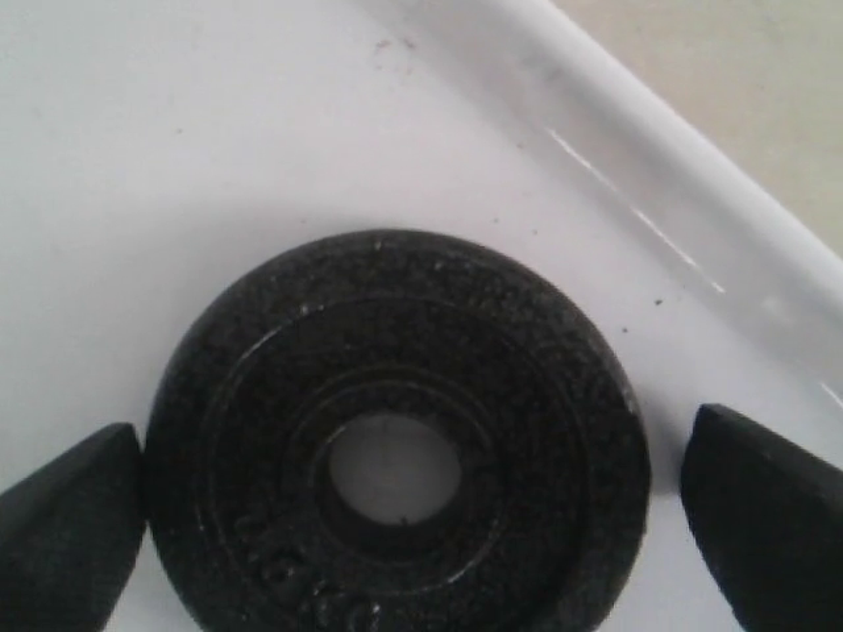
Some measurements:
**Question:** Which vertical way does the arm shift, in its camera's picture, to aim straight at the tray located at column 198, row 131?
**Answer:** Should be up.

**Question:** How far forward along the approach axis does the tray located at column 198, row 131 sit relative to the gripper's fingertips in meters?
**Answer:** 0.027 m in the pointing direction.

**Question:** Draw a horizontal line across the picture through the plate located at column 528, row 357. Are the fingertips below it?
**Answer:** Yes.

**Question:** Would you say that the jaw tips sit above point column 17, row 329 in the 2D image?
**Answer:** No.

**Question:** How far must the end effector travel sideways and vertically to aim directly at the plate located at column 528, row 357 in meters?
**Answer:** Translate 0.018 m right and 0.022 m up.

